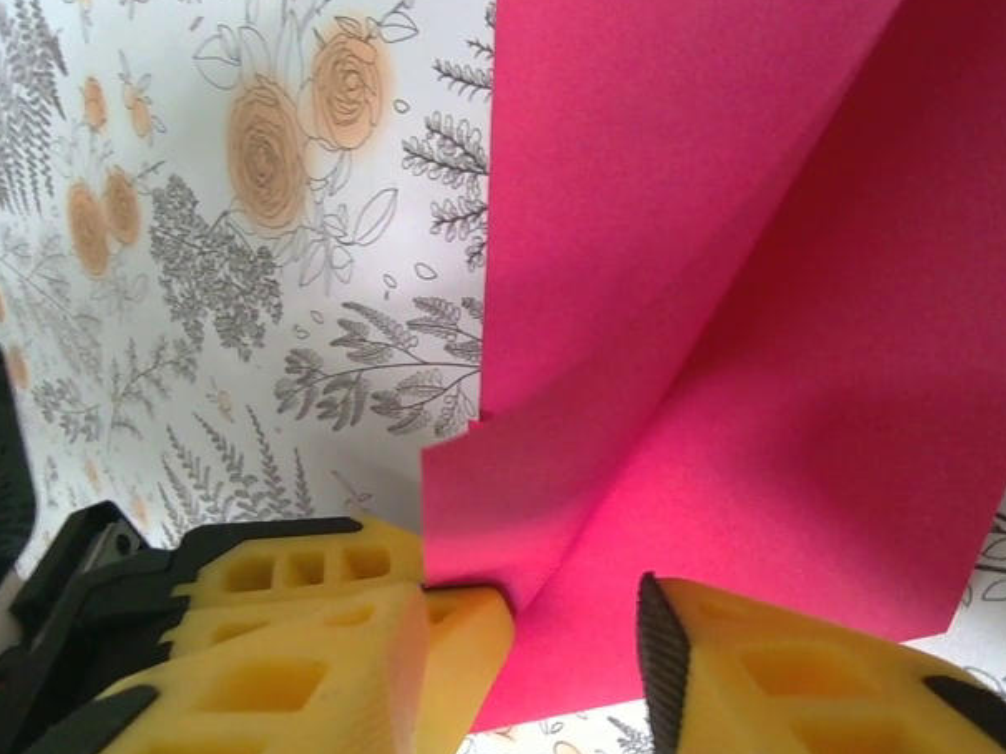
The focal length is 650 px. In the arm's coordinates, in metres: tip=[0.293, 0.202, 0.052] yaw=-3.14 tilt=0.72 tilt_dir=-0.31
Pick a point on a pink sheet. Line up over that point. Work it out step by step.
Pink sheet: at (797, 437)
Where the gripper would land: (665, 513)
Error right in the image: about 0.022 m
Error up in the image: about 0.020 m
Image right, in the arm's axes = (cos(yaw), sin(yaw)) = (cos(-3.14), sin(-3.14)) = (-1.000, -0.002)
Image up, in the arm's axes = (-sin(yaw), cos(yaw)) = (0.002, -1.000)
Move = error right * image right + error up * image up = 0.022 * (-1.000, -0.002) + 0.020 * (0.002, -1.000) = (-0.022, -0.020) m
Target = tip + move = (0.293, 0.202) + (-0.022, -0.020) = (0.271, 0.182) m
Length of the move = sqrt((-0.022)^2 + (-0.020)^2) = 0.030 m
Lined up before the move (within 0.02 m)? 0.030 >= 0.02, so no
